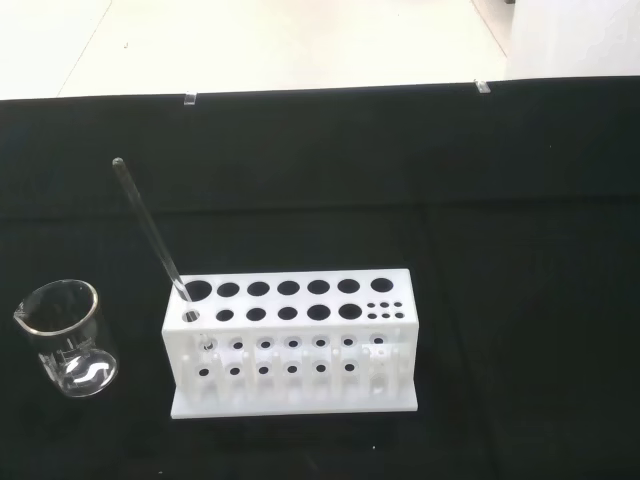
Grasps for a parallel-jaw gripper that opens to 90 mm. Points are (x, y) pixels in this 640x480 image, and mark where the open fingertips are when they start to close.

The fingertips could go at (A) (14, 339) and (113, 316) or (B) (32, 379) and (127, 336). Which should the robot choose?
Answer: A

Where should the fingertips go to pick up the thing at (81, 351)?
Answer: [[14, 349], [113, 308]]

